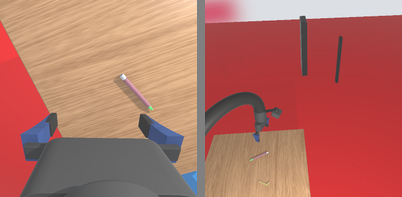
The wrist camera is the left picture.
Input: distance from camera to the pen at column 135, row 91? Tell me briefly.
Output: In camera coordinates, the pen at column 135, row 91 has a depth of 9.3 inches.
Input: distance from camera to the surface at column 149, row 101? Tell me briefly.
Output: In camera coordinates, the surface at column 149, row 101 has a depth of 10.1 inches.
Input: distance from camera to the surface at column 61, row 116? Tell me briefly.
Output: In camera coordinates, the surface at column 61, row 116 has a depth of 9.7 inches.
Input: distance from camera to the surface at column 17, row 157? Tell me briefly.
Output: In camera coordinates, the surface at column 17, row 157 has a depth of 47.8 inches.
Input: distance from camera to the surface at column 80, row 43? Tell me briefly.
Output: In camera coordinates, the surface at column 80, row 43 has a depth of 8.0 inches.
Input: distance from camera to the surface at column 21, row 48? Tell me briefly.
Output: In camera coordinates, the surface at column 21, row 48 has a depth of 7.6 inches.
